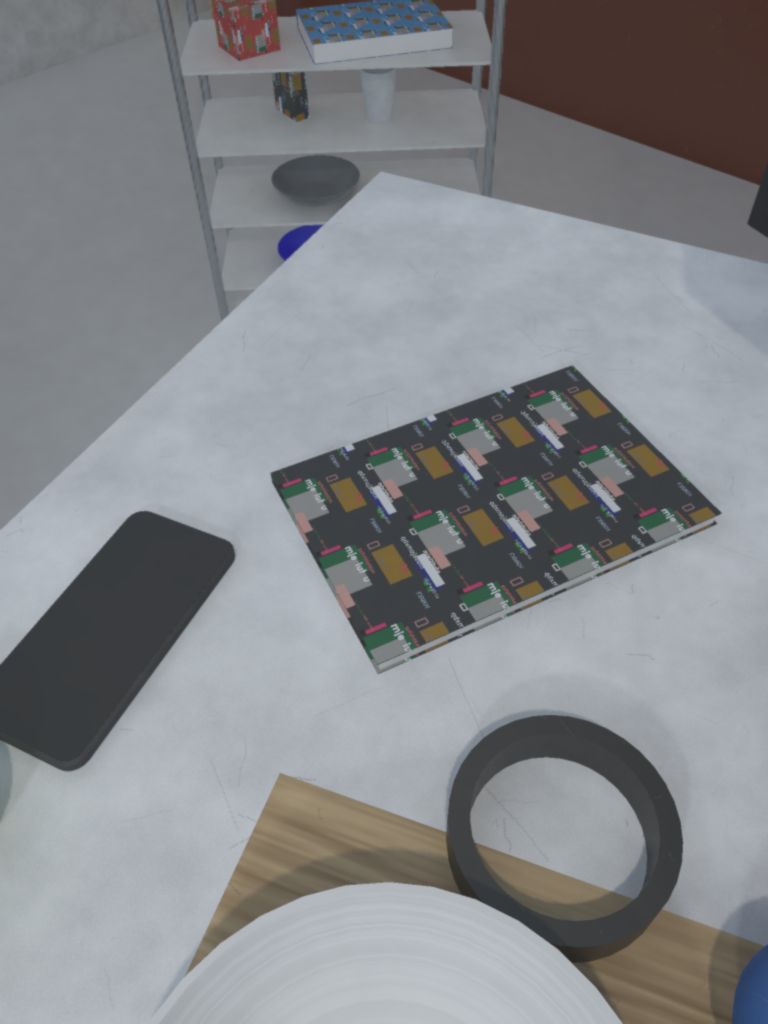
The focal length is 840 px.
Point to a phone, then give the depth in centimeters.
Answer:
(106, 637), 42.3 centimeters

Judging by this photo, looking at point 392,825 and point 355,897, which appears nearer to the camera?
point 355,897

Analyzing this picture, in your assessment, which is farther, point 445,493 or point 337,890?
point 445,493

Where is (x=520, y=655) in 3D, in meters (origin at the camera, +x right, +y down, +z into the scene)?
(0.068, 0.072, 0.420)

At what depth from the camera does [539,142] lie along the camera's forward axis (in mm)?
2466

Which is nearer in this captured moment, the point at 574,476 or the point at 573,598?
the point at 573,598

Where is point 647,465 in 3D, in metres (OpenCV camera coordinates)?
(0.154, -0.027, 0.490)

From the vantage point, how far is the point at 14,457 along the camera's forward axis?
165.5 cm

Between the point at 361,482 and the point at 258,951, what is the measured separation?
26.0cm

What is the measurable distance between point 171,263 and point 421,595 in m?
1.87

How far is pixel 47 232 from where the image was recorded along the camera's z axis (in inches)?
86.63

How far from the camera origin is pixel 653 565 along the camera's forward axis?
0.46 meters

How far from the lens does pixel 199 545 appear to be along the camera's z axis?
0.46 meters

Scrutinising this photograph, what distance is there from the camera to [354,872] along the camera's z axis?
0.35m

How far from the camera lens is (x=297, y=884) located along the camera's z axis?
350 mm

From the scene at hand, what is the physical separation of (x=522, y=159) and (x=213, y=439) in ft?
7.11

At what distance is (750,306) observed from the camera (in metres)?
0.60

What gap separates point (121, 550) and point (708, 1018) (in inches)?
13.63
